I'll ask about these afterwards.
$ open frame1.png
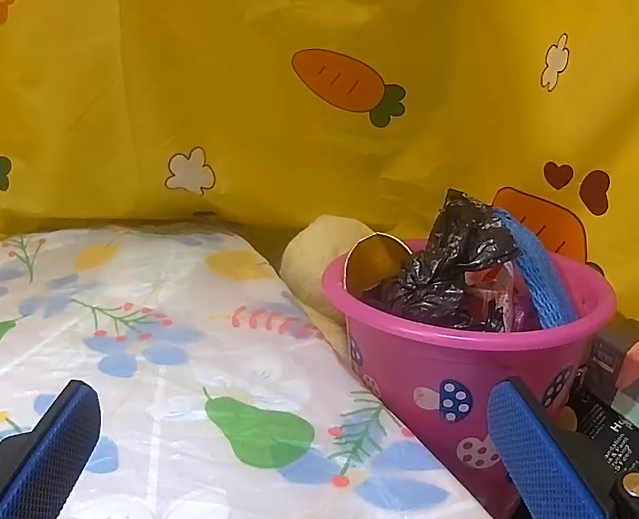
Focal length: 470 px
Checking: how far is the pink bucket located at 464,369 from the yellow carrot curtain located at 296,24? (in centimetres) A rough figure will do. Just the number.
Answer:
52
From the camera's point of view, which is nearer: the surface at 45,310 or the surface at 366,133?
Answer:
surface at 45,310
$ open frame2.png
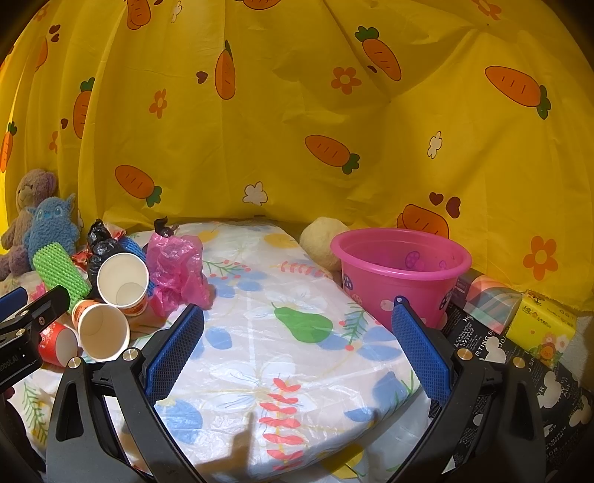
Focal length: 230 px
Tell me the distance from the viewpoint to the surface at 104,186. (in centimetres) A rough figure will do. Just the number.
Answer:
44
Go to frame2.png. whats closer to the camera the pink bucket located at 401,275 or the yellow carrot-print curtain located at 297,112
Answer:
pink bucket
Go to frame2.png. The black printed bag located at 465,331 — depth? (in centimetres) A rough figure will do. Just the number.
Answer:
34
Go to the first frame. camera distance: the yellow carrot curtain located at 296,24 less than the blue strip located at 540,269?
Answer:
no
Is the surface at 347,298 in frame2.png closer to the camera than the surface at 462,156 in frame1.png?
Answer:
yes
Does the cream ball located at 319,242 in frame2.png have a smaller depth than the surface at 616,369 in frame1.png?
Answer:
no
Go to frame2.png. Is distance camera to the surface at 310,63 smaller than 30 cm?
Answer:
no
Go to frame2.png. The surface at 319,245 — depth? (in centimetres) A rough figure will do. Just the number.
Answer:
55
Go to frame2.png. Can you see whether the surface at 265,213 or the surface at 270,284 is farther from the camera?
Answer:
surface at 265,213
